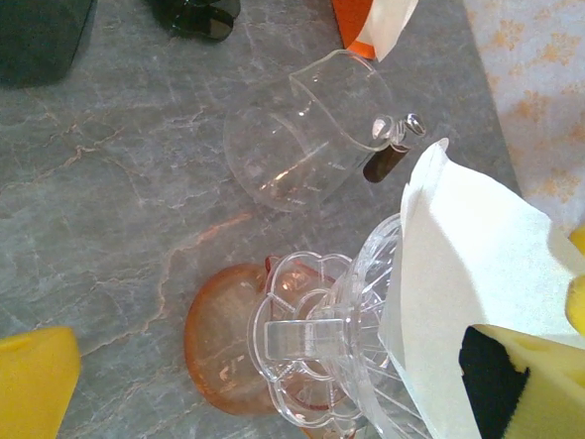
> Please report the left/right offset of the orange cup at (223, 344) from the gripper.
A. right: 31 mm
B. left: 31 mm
B
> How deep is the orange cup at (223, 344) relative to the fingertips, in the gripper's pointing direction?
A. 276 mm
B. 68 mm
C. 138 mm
C
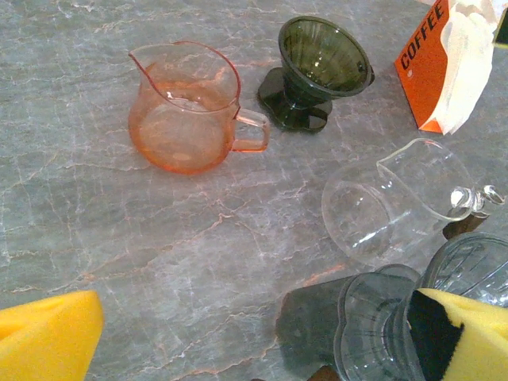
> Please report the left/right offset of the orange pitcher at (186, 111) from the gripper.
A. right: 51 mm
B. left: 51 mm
B
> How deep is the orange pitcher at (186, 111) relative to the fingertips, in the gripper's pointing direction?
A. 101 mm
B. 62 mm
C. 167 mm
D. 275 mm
C
